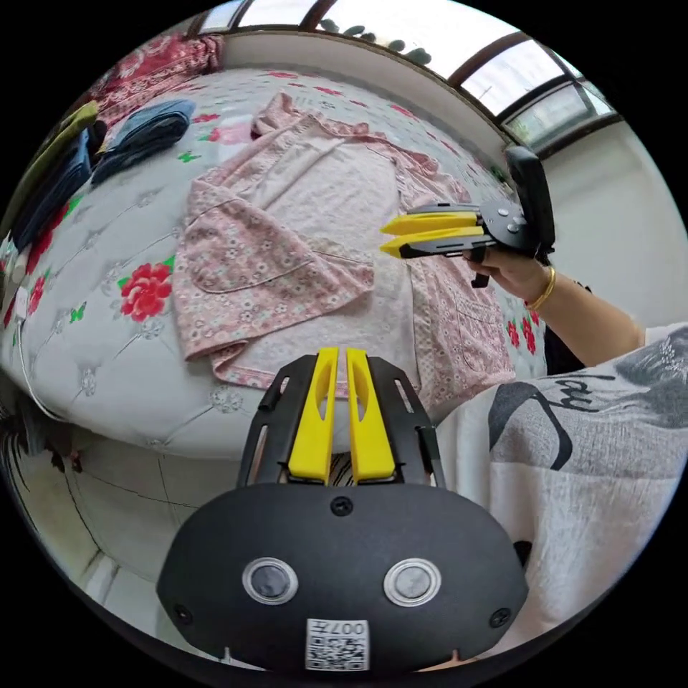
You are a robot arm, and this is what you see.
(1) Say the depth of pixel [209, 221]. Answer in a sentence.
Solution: The z-distance from the camera to pixel [209, 221] is 0.160 m.
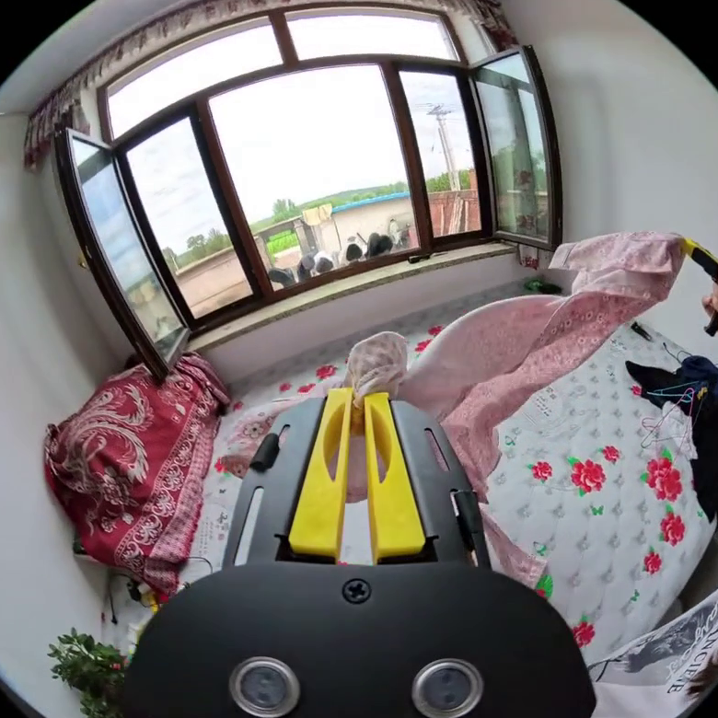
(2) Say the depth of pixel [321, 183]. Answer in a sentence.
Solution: The z-distance from the camera to pixel [321, 183] is 1.333 m.
